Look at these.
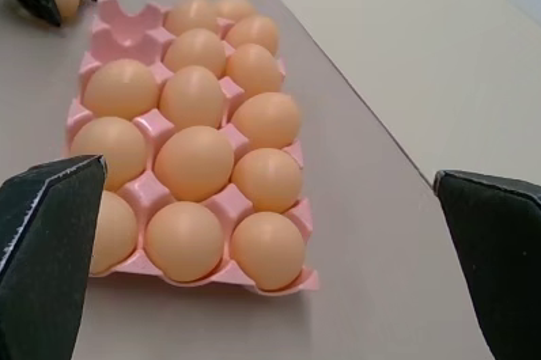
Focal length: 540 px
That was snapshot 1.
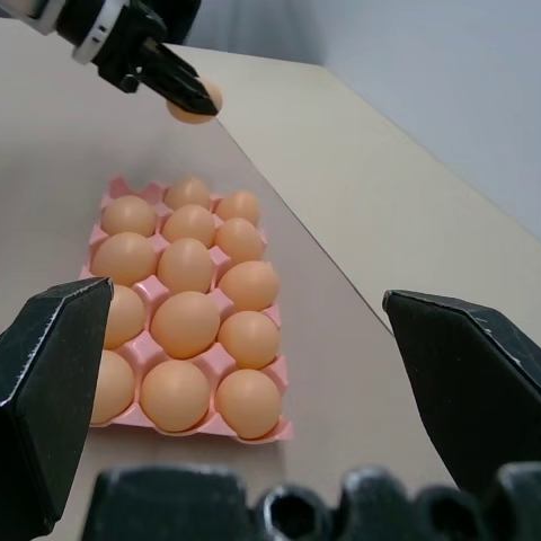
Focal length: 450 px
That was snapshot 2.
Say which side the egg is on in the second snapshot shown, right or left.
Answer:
left
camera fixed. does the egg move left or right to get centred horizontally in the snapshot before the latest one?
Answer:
right
